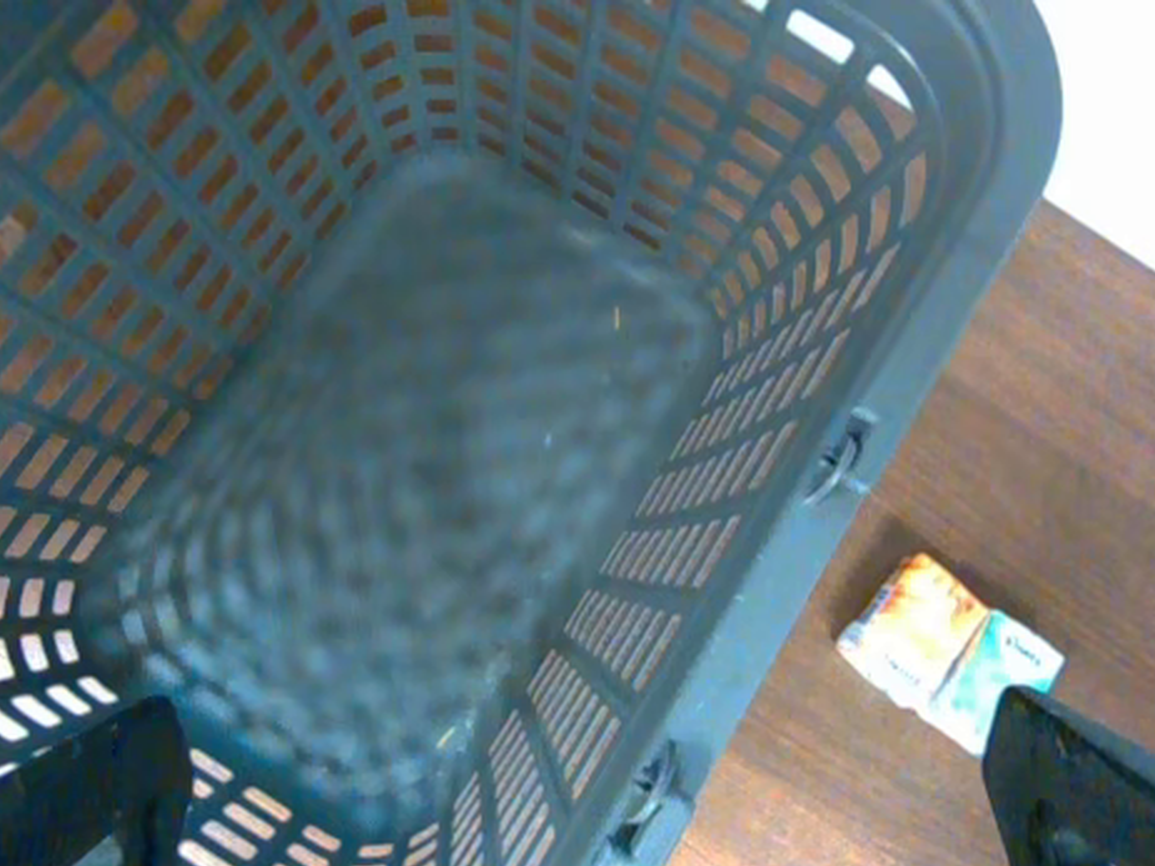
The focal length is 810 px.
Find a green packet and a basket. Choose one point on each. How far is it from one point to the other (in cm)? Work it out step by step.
Green packet: at (1009, 660), depth ≈ 47.0 cm
Basket: at (377, 328), depth ≈ 48.0 cm
Offset across the image ≈ 41.8 cm
Depth offset = 48.0 − 47.0 = 1.0 cm
Straight-line distance = √(offset across the image² + depth offset²) = √(41.8² + 1.0²) = 41.8 cm
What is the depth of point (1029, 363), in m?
0.53
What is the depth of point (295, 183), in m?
0.43
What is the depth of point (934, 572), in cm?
48.0
